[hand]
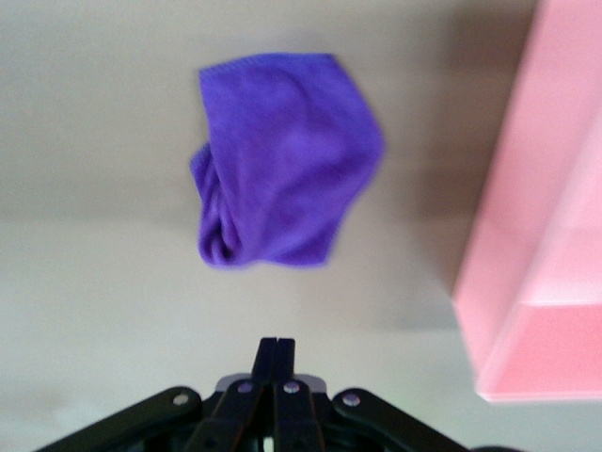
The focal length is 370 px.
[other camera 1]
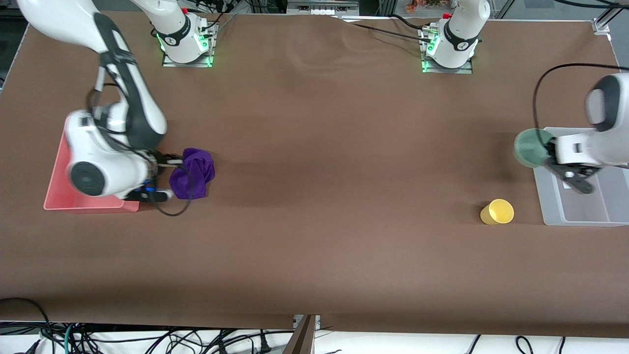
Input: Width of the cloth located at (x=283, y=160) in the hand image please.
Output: 147 mm
